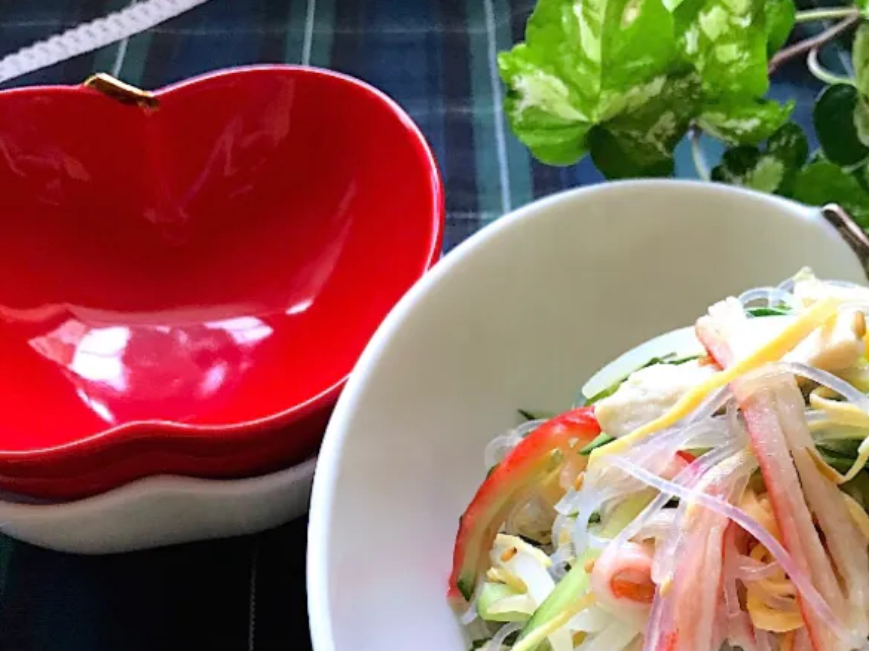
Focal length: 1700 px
The spot at pixel (219, 622) — depth? A rough figure will do.
15 inches

Along the viewing direction, how far away is the plant stem at pixel (813, 42)? A rough figure will do.
17 inches

The spot at pixel (771, 333) is it farther from camera than the spot at pixel (865, 94)?
Nope

What's the depth to the spot at pixel (254, 339)? A rough figure will do.
18 inches

